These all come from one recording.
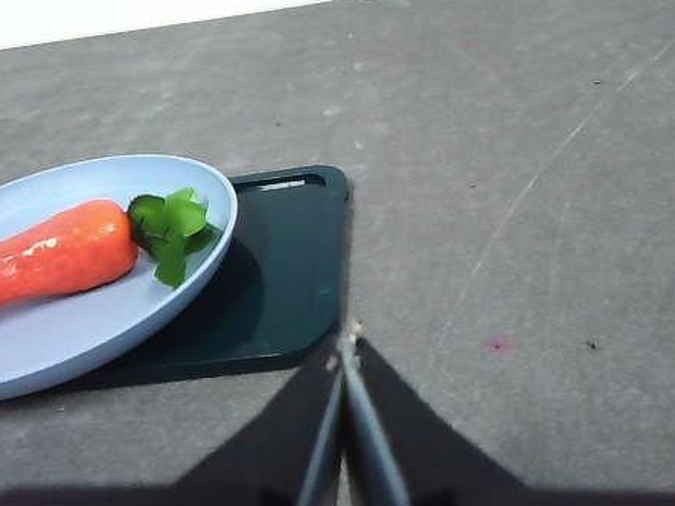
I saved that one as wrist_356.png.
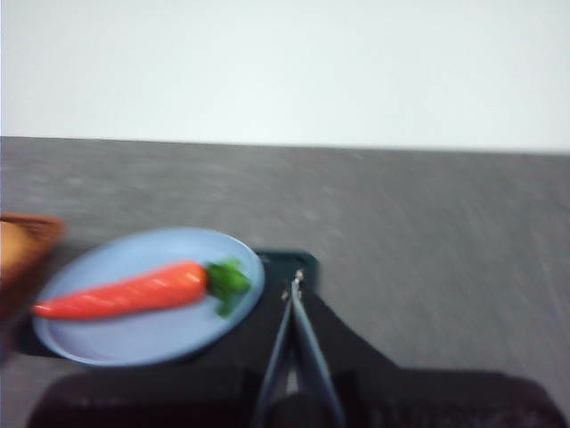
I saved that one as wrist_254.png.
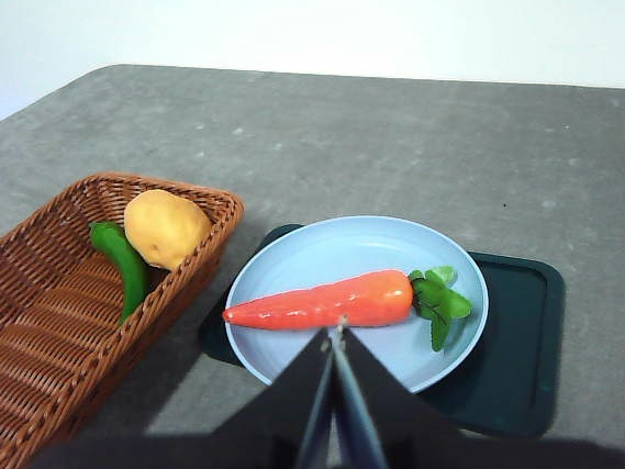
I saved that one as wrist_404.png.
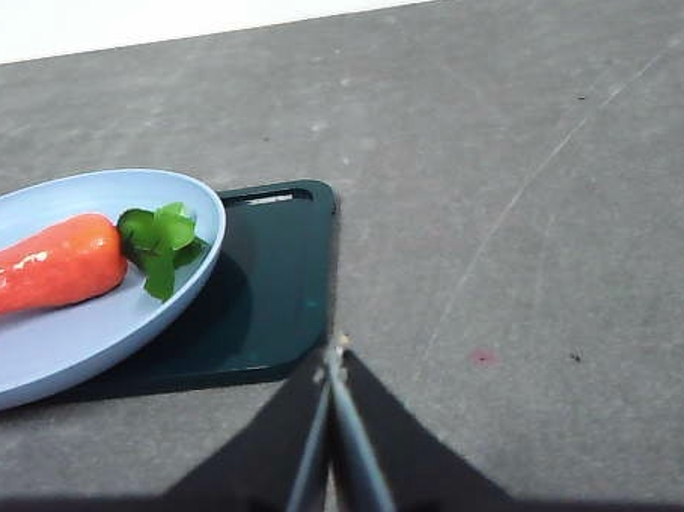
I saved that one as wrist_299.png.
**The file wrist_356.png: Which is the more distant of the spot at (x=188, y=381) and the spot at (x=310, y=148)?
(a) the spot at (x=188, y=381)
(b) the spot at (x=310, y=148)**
b

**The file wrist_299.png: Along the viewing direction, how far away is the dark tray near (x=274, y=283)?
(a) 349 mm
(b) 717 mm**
a

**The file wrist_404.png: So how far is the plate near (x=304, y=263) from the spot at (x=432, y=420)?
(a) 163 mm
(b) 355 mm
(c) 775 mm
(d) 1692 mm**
b

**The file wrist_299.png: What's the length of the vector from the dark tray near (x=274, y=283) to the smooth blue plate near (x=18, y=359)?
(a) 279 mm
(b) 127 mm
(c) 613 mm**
b

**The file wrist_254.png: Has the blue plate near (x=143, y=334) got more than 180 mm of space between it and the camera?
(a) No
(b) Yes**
b

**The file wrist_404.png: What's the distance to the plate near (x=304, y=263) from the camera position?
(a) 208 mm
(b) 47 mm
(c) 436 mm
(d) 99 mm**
c

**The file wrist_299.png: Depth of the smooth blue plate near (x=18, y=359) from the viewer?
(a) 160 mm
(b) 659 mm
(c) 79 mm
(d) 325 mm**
d

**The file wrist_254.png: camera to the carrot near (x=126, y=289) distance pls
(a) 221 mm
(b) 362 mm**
b

